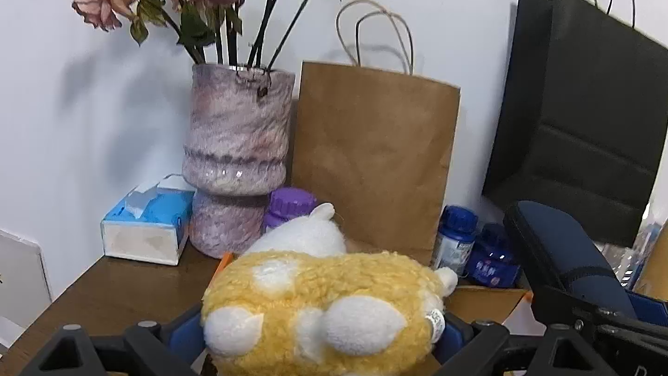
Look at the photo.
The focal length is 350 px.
What does the brown paper bag at 375,134 measure across? (Unit: centimeters) Answer: Around 19.8 cm, I'd say.
What's nearer the camera in this picture, the yellow-and-white plush toy at 300,312 or the brown paper bag at 375,134? Answer: It looks like the yellow-and-white plush toy is nearer.
the depth at the tissue box at 147,226? (Unit: centimeters) Answer: Around 37.2 cm.
Give me the direct distance from the yellow-and-white plush toy at 300,312 to the brown paper bag at 375,134. (Unit: centimeters) Answer: Looks like 33.1 cm.
